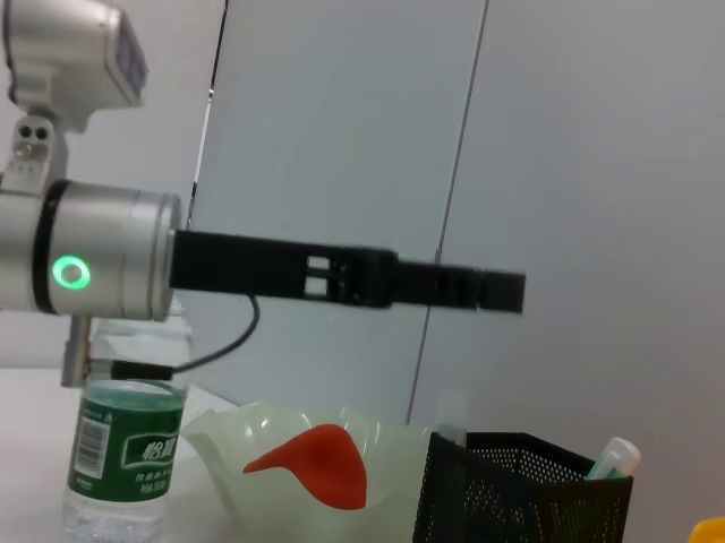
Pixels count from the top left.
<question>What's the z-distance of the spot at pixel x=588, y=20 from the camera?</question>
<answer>0.537 metres</answer>
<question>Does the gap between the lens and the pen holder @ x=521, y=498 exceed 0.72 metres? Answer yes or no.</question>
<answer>no</answer>
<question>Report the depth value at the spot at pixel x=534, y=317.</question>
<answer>0.541 metres</answer>
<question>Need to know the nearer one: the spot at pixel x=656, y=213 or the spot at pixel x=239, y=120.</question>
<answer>the spot at pixel x=656, y=213</answer>
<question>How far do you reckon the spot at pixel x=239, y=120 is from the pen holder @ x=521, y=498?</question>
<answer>0.651 metres</answer>
